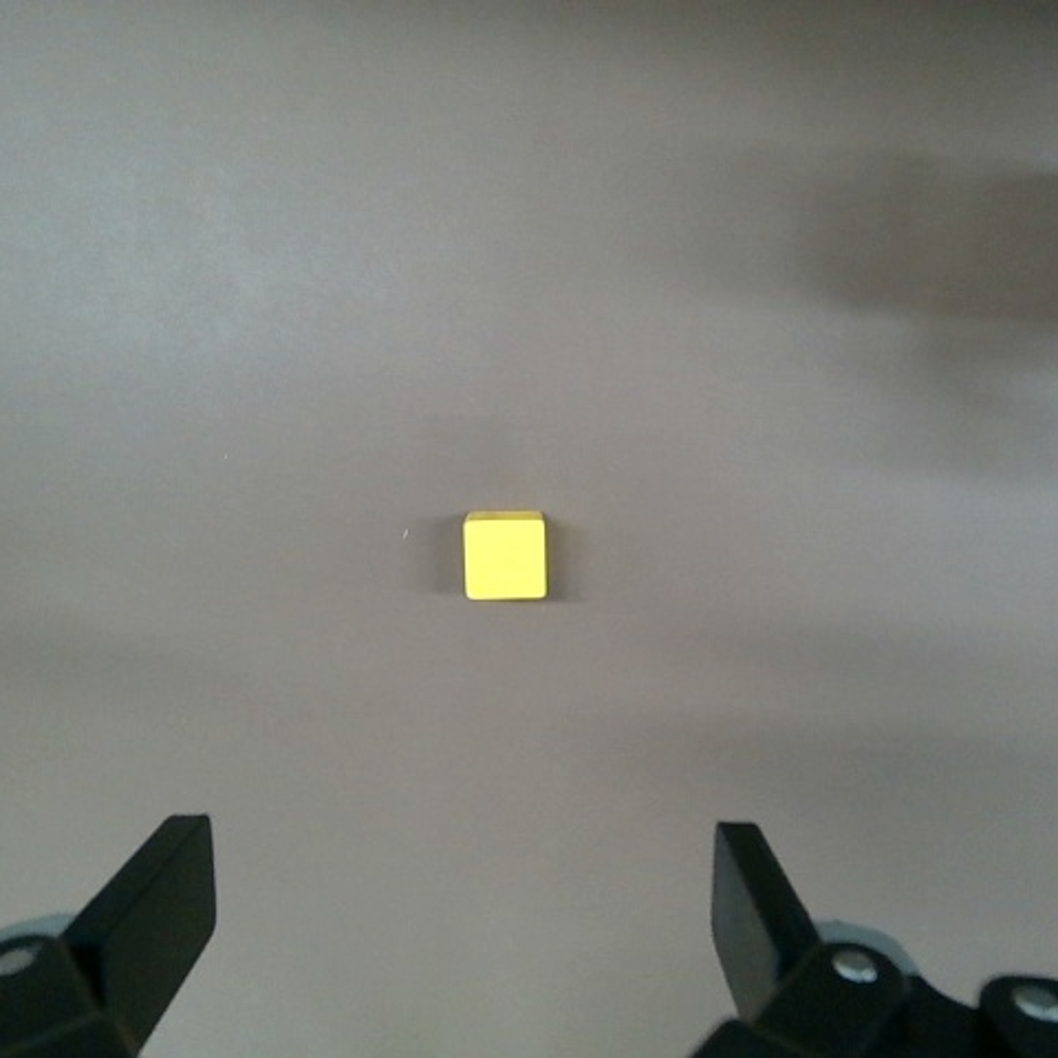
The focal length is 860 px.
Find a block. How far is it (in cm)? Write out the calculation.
Position in the image: (503, 558)
Edges: (506, 510), (506, 600)
Span in pixels = 600 - 510 = 90 px
Physical span ≈ 5.7 cm
Depth = focal length · physical span / span in pixels = 860 · 5.7 / 90 = 54.5 cm
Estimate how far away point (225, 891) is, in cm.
61.9
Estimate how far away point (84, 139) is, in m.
0.542
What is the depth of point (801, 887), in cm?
61.0
